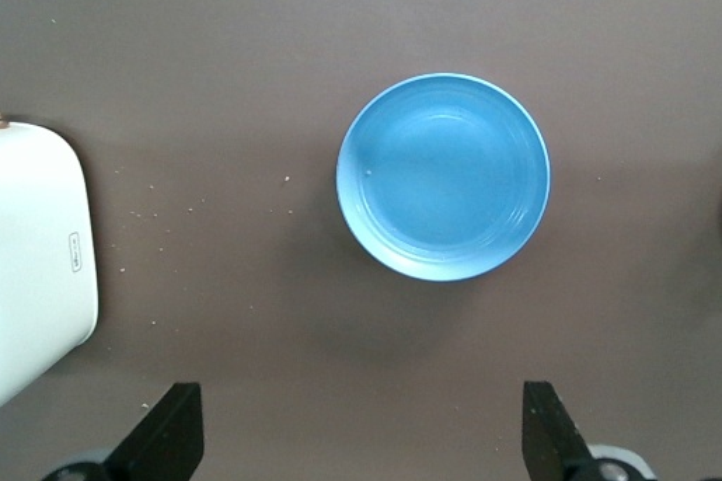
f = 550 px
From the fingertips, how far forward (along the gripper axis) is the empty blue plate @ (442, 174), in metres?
0.366
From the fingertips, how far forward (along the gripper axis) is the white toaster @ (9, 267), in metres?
0.256
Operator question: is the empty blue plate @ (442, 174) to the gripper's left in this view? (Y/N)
N.
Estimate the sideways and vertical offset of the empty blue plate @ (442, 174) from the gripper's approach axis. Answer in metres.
right by 0.052; up by 0.044
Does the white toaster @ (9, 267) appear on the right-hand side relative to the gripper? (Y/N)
N.
